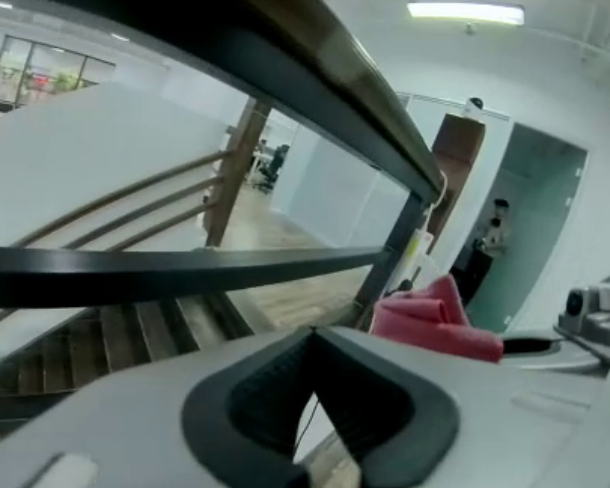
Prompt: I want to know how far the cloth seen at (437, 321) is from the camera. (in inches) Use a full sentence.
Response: The z-distance from the camera to the cloth seen at (437, 321) is 4.6in.

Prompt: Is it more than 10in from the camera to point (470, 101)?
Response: Yes

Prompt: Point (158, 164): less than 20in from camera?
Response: No

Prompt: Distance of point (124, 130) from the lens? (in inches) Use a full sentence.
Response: Point (124, 130) is at a depth of 37.7in.

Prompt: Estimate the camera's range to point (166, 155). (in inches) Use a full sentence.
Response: From where the picture was taken, point (166, 155) is about 46.5in away.

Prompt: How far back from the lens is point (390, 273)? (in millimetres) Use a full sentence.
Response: The distance between the lens and point (390, 273) is 558mm.

